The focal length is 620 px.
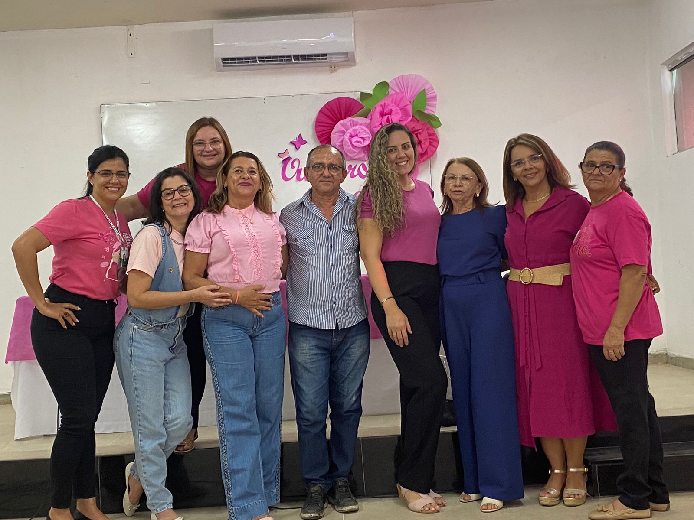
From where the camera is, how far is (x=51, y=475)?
2.29 meters

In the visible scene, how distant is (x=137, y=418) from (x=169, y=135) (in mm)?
3100

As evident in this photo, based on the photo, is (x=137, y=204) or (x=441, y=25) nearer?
(x=137, y=204)

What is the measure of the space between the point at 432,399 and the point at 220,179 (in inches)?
47.8

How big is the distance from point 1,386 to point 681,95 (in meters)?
5.59

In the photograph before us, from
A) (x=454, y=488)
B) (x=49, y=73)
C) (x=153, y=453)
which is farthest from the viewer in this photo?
(x=49, y=73)

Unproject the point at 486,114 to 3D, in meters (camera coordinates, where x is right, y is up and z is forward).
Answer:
(1.11, 1.16, 4.95)

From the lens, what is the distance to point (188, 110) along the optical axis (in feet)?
16.1

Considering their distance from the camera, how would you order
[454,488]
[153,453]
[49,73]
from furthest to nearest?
1. [49,73]
2. [454,488]
3. [153,453]

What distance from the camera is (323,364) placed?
2.52 meters

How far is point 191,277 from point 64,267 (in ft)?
1.49

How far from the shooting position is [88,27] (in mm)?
4906

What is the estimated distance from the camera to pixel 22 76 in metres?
4.91

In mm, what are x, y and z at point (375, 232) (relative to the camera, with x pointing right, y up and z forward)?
(115, 113, 2510)

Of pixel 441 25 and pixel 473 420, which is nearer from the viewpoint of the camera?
pixel 473 420

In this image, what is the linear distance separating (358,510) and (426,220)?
1.22 meters

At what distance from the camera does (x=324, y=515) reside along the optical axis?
2.51 meters

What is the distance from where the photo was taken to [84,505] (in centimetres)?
242

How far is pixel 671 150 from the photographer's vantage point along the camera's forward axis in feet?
15.3

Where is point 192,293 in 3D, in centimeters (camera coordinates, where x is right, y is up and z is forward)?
(-56, -12, 228)

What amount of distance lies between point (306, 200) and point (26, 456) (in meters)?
1.76

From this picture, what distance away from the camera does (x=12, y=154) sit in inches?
194

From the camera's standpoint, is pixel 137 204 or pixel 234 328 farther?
pixel 137 204
